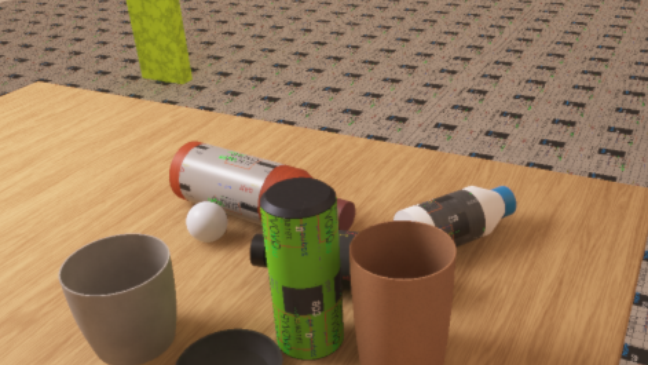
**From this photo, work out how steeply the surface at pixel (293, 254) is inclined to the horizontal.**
90°

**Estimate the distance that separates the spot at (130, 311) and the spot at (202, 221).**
6.6 inches

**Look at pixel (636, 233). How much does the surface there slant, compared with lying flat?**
0°

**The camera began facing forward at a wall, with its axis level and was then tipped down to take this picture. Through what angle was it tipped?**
28°

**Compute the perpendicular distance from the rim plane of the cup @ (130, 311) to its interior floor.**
2.8 inches

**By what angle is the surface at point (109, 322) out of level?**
86°

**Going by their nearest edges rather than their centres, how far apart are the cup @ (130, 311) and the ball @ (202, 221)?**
3.6 inches

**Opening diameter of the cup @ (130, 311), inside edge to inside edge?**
3.1 inches

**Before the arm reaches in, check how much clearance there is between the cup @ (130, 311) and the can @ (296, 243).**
3.0 inches

